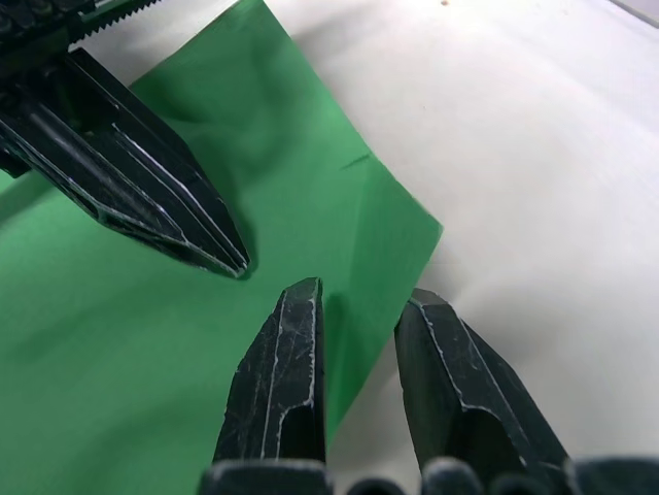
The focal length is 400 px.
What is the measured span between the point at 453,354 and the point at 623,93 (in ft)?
0.461

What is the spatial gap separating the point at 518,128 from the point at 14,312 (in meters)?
0.169

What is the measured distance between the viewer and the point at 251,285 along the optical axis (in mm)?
116

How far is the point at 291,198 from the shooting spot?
0.415 feet

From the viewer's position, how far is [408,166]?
0.444 feet

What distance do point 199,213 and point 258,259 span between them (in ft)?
0.070

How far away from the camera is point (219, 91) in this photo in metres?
0.147

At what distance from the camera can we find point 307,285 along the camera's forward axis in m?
0.092

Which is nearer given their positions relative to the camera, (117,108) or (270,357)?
(270,357)

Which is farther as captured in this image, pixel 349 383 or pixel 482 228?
pixel 482 228

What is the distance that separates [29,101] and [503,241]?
0.451ft

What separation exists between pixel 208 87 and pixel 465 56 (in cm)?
9.9

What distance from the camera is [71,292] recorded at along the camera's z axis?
116 mm

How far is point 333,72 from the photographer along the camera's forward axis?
0.150 metres

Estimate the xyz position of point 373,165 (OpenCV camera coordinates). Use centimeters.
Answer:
(1.5, -2.7, 13.7)

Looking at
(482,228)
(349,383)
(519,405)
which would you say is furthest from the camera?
(482,228)

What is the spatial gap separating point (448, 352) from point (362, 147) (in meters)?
0.088

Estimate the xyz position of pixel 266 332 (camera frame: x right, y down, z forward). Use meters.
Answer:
(-0.011, 0.016, 0.073)

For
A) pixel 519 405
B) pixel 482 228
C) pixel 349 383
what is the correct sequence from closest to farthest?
pixel 519 405
pixel 349 383
pixel 482 228

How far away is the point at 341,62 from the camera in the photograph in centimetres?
15.2

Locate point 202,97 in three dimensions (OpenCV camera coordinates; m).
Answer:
(-0.046, -0.053, 0.146)

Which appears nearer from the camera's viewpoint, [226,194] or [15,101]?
[15,101]

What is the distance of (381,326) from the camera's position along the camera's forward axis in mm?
100
